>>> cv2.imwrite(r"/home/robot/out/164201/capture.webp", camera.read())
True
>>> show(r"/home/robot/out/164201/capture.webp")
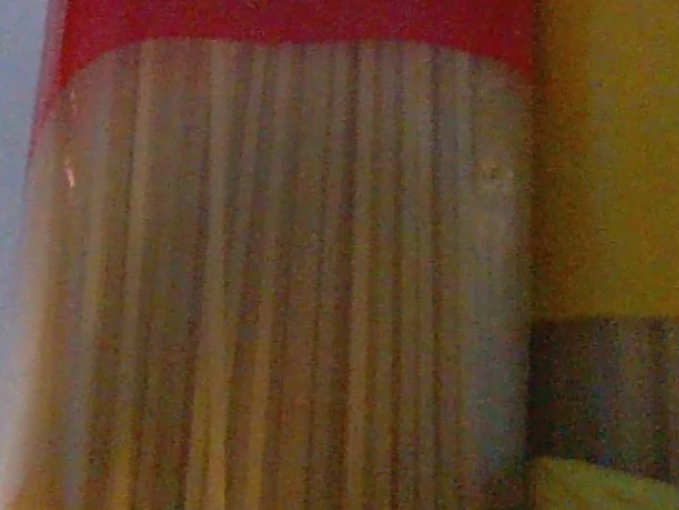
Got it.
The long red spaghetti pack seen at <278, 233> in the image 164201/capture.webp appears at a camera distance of 9.7 cm.
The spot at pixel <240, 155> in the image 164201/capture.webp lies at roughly 10.0 cm from the camera.
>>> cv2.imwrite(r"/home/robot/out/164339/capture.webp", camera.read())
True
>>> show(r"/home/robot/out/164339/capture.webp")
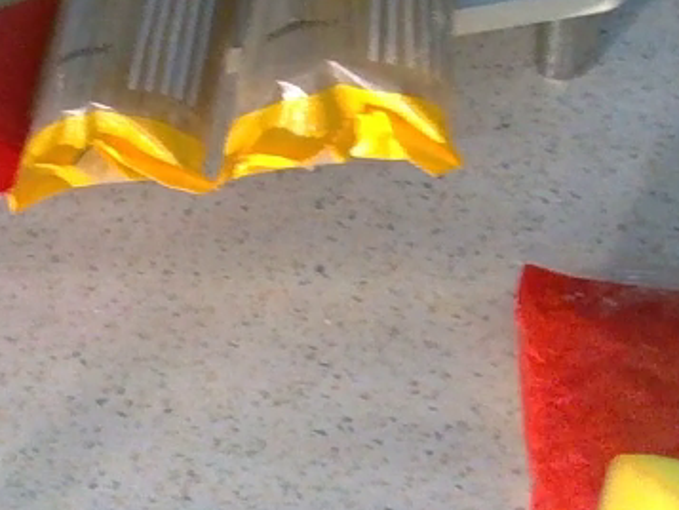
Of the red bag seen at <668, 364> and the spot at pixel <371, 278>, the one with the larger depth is the spot at pixel <371, 278>.
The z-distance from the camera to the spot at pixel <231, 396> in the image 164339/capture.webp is 30.6 cm.
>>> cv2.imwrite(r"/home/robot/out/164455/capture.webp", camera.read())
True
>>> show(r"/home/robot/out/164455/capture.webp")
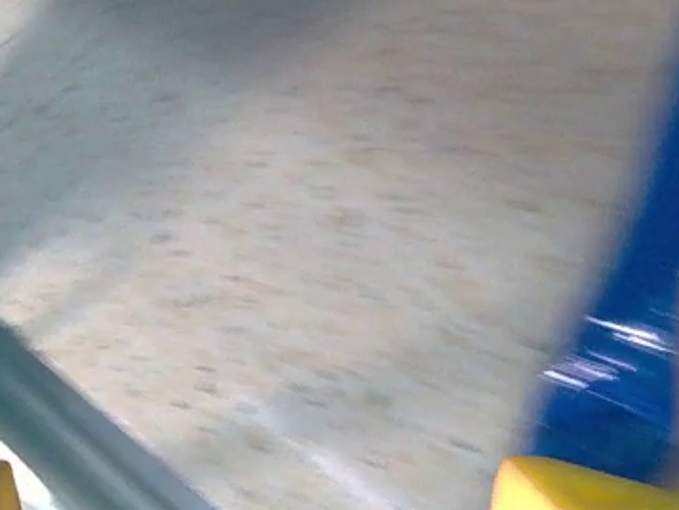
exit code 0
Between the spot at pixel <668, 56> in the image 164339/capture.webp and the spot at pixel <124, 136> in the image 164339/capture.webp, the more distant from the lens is the spot at pixel <668, 56> in the image 164339/capture.webp.
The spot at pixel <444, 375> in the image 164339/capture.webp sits 29.4 cm from the camera.
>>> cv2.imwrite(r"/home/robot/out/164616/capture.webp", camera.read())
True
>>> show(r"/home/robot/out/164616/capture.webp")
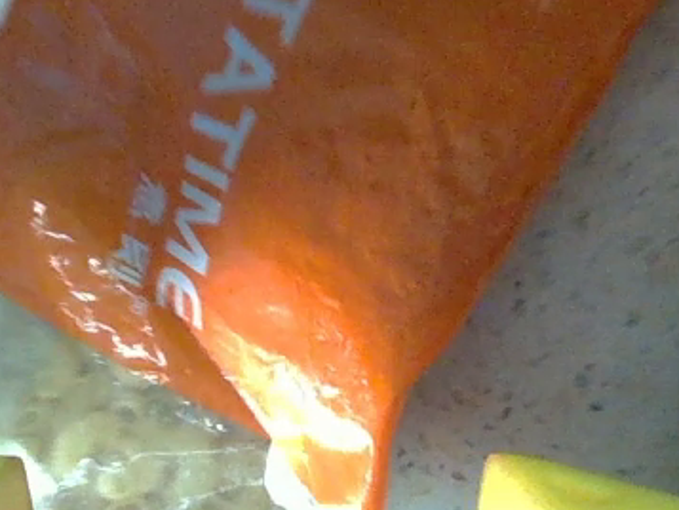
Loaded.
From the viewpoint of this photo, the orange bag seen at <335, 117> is 15.2 cm away.
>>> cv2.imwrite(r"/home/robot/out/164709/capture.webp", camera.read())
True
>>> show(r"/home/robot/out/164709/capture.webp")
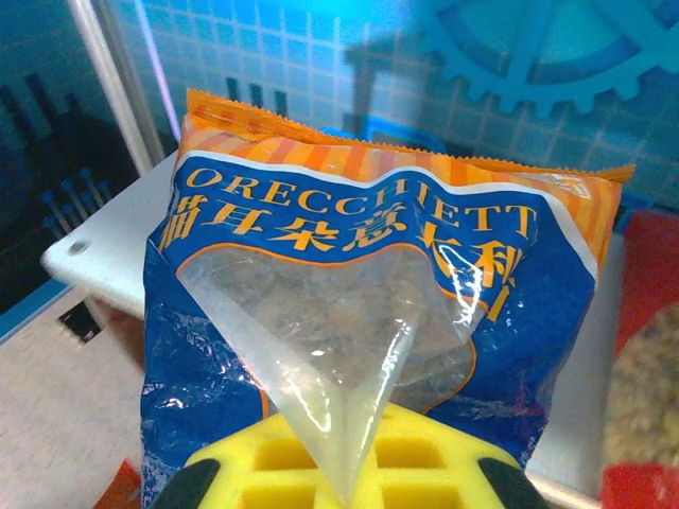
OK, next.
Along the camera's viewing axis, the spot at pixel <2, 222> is 61.6 cm out.
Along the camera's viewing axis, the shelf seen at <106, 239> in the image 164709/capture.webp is 29.2 cm out.
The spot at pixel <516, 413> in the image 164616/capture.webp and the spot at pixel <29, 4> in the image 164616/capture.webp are 16.8 cm apart.
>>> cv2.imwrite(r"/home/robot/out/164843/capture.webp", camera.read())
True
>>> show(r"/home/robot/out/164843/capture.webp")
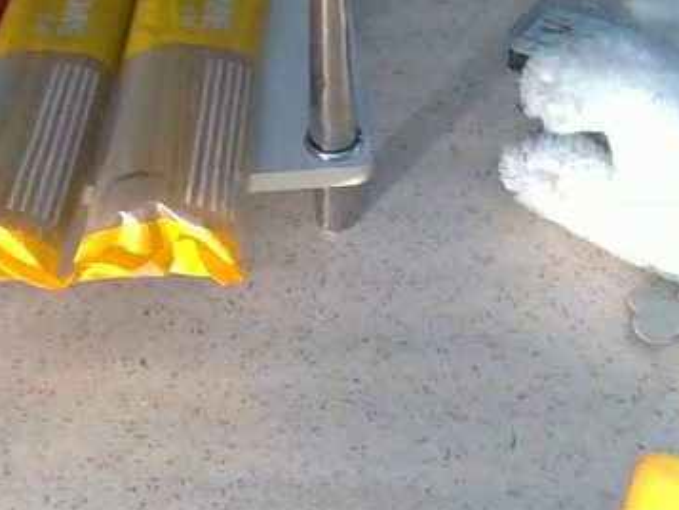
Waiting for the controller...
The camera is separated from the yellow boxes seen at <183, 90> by 38.3 cm.
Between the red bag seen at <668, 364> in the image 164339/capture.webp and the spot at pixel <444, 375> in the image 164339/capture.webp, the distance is 8.2 cm.
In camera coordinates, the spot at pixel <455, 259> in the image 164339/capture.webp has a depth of 31.2 cm.
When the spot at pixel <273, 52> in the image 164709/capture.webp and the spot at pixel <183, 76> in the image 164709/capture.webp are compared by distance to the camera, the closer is the spot at pixel <273, 52> in the image 164709/capture.webp.
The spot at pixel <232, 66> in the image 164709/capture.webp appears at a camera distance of 57.9 cm.
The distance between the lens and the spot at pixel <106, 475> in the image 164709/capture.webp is 50.3 cm.
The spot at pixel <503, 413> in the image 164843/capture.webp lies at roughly 38.4 cm from the camera.
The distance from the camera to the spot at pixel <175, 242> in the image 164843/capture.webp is 33.5 cm.
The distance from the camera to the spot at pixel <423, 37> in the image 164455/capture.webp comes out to 23.8 cm.
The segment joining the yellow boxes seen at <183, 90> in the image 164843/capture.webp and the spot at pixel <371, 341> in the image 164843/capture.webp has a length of 16.7 cm.
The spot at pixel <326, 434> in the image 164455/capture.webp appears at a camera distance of 24.1 cm.
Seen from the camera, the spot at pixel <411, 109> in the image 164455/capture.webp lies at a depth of 23.8 cm.
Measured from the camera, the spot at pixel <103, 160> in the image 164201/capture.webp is 10.1 cm away.
